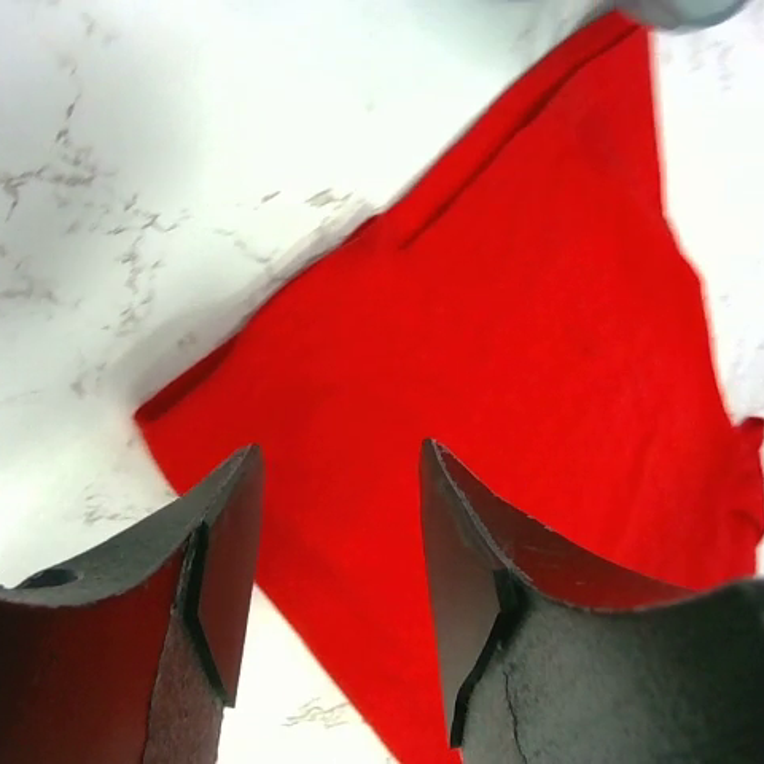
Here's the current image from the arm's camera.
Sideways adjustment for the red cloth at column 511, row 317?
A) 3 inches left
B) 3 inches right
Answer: B
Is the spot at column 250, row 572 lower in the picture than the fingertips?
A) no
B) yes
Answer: B
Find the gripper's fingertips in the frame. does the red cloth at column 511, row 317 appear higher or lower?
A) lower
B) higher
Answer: B
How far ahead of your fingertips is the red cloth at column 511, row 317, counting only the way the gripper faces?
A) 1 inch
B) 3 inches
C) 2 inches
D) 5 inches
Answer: D
